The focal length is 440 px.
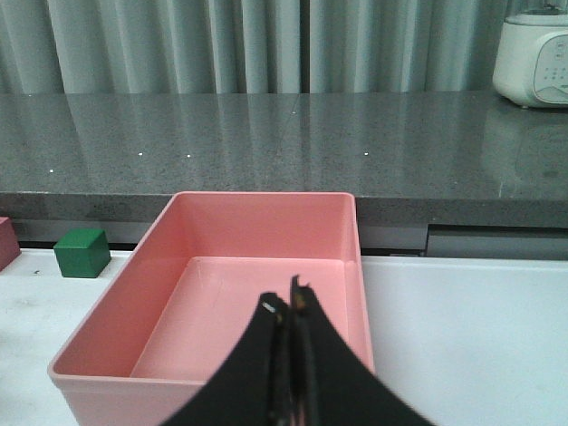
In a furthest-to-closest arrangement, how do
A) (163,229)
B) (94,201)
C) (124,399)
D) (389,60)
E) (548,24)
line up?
1. (389,60)
2. (548,24)
3. (94,201)
4. (163,229)
5. (124,399)

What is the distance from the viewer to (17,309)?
0.56 m

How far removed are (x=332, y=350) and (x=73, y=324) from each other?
525 millimetres

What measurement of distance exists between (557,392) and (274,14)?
1.00 meters

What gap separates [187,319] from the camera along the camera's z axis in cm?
52.3

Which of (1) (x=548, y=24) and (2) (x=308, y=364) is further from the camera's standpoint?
(1) (x=548, y=24)

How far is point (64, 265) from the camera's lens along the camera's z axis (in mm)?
605

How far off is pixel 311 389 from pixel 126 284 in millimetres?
409

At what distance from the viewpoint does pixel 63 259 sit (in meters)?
0.60

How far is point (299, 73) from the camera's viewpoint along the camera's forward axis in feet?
3.81

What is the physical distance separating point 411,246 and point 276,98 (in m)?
0.63

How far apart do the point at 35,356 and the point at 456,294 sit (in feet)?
1.60

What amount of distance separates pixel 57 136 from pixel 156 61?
17.11 inches

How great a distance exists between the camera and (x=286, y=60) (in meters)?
1.15

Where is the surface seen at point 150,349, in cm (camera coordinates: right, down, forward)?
(-14.2, 14.5, 48.1)

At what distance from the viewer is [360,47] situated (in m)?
1.11

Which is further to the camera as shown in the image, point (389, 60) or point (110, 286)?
point (389, 60)

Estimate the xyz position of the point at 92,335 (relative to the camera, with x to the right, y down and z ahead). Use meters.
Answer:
(-0.164, 0.105, 0.386)

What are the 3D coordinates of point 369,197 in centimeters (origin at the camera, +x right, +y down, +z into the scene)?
(11.4, -2.1, 59.8)

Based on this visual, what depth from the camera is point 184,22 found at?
113.1 centimetres

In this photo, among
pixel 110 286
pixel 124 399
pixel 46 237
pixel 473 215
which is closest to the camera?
pixel 124 399

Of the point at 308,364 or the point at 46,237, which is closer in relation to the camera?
the point at 308,364

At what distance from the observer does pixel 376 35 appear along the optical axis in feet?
3.63
